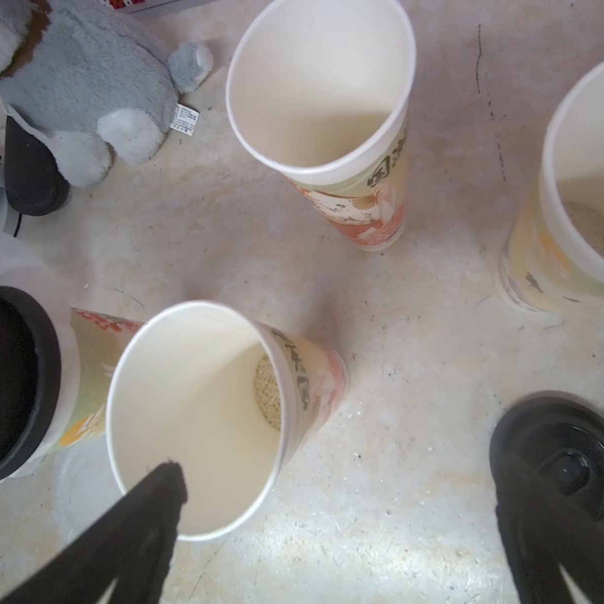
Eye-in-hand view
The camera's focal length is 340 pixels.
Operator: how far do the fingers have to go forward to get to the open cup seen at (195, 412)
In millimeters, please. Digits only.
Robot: 83
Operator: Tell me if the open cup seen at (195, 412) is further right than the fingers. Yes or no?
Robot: No
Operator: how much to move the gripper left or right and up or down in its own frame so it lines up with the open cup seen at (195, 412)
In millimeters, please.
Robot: left by 82; down by 54
